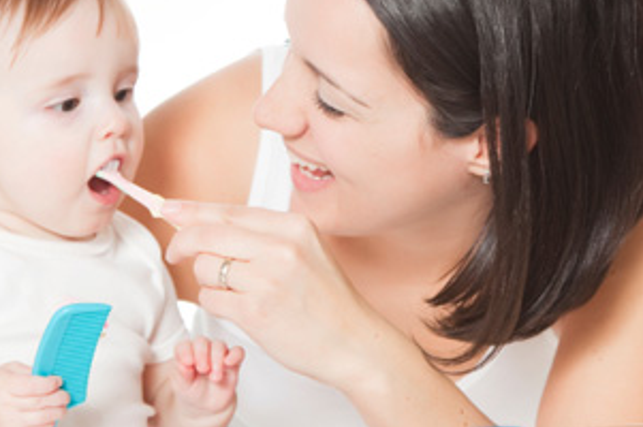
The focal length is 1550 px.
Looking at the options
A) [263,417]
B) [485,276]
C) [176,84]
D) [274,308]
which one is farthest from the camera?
[176,84]

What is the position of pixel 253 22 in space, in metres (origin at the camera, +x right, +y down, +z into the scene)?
(-0.13, -0.37, 3.01)

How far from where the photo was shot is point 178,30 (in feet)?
9.78

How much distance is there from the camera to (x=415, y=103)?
1410 mm

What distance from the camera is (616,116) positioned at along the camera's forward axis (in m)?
1.49

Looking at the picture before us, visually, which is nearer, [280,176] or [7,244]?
[7,244]

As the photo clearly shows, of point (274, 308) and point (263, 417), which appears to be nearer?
point (274, 308)

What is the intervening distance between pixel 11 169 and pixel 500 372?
64 cm

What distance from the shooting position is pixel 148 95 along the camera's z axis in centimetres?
301

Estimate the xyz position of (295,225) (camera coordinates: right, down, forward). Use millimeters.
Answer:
(-22, 10, 1338)

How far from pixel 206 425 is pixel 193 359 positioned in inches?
3.6

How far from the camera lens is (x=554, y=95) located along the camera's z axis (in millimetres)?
1424

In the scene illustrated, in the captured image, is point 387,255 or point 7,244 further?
point 387,255

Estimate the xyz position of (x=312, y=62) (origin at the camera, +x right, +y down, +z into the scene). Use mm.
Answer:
(-8, -138, 1423)

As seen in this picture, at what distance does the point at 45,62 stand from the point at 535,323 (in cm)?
57

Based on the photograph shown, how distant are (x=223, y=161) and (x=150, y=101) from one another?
4.22 feet

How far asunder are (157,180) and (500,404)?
0.47 metres

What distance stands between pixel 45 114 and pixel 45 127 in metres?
0.01

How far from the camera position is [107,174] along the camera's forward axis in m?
1.45

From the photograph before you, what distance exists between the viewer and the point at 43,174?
4.68 ft

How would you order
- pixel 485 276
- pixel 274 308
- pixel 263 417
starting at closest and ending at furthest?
pixel 274 308
pixel 485 276
pixel 263 417

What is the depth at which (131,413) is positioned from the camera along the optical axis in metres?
1.47

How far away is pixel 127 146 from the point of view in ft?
4.84
